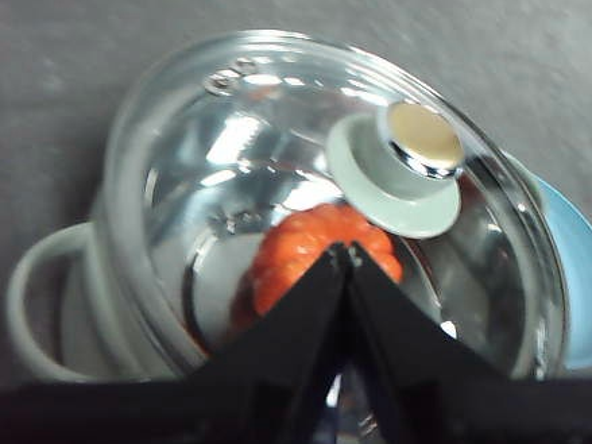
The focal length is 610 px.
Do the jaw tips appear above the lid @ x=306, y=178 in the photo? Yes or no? no
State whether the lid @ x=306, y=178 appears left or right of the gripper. left
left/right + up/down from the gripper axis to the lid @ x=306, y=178 2.4 centimeters left, then 8.7 centimeters down
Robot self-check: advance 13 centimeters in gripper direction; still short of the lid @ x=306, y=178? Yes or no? yes
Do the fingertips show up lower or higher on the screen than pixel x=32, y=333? higher
